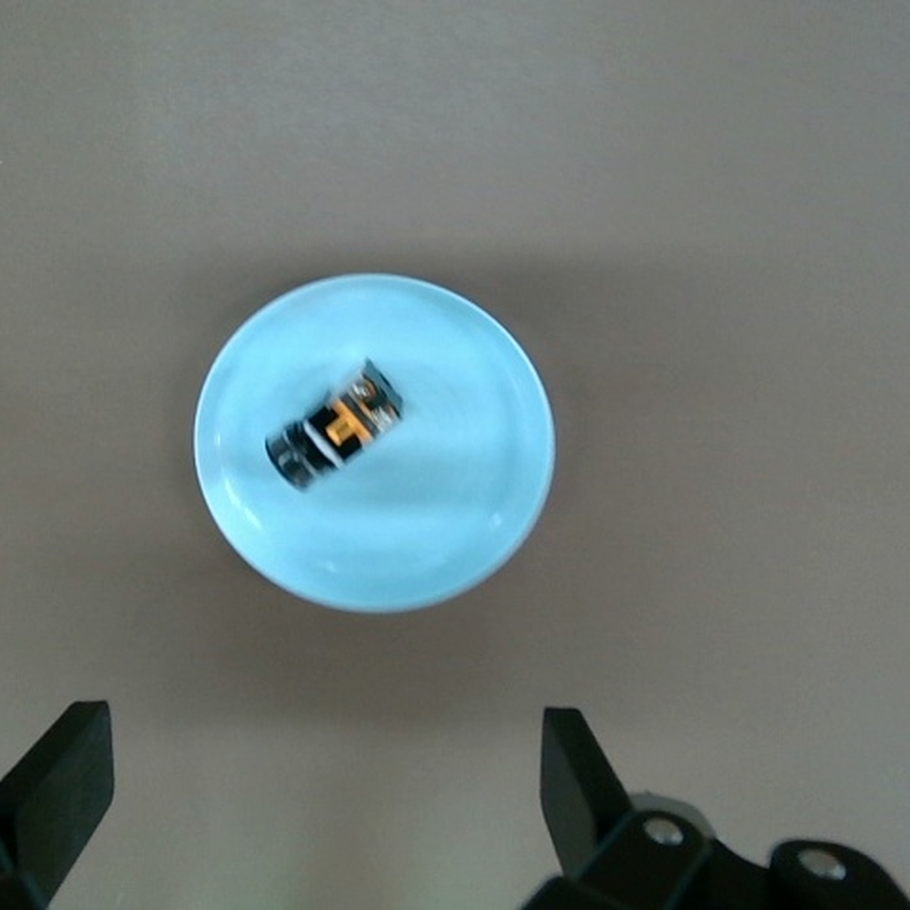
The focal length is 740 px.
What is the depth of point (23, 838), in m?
0.114
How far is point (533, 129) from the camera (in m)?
0.334
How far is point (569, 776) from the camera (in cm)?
12.5
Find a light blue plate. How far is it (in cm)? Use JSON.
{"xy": [429, 510], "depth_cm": 40.2}
